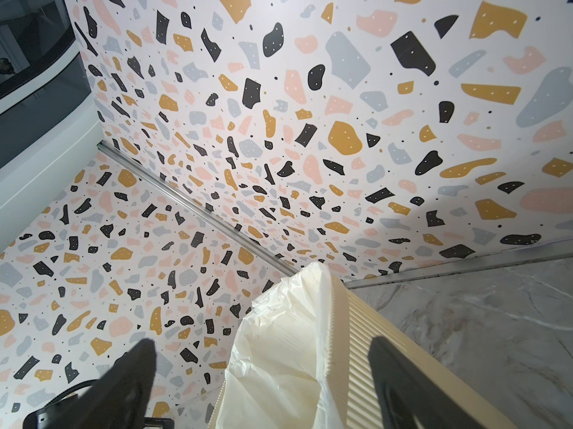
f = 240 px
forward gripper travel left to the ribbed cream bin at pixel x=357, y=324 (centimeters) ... 9.4
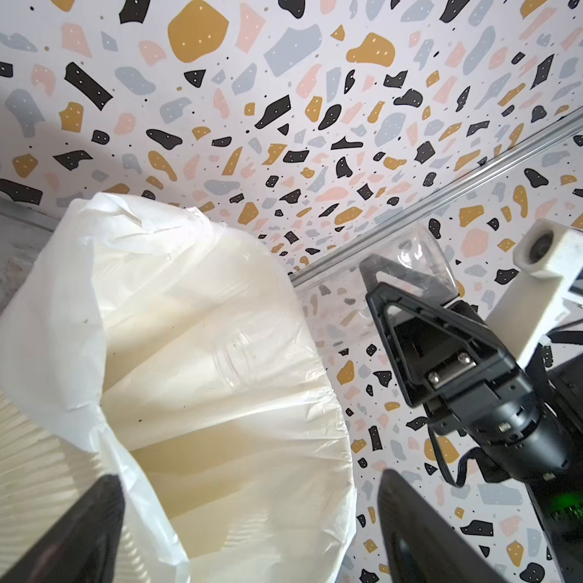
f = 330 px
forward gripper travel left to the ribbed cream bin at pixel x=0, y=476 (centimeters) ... 5.7
